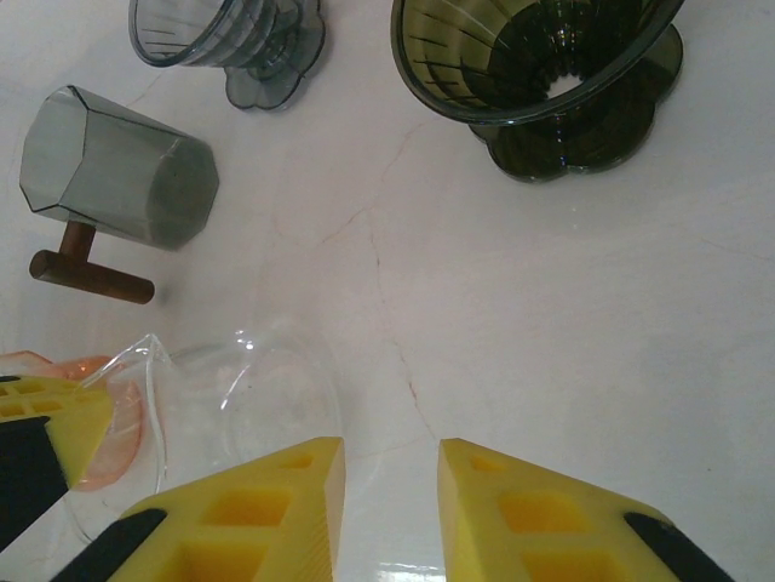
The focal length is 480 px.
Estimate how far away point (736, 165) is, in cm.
19.3
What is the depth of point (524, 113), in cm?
15.8
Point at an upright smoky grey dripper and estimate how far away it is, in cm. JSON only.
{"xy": [230, 36], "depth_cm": 27.0}
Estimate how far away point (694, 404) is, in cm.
18.9
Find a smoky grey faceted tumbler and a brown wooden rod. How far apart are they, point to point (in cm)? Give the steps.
Smoky grey faceted tumbler: pixel (121, 182), depth ≈ 29.8 cm
Brown wooden rod: pixel (91, 277), depth ≈ 31.3 cm
Gap across the image ≈ 6.6 cm
Depth gap = 31.3 - 29.8 = 1.5 cm
Total distance = √(gap across the image² + depth gap²) = √(6.6² + 1.5²) = 6.8 cm
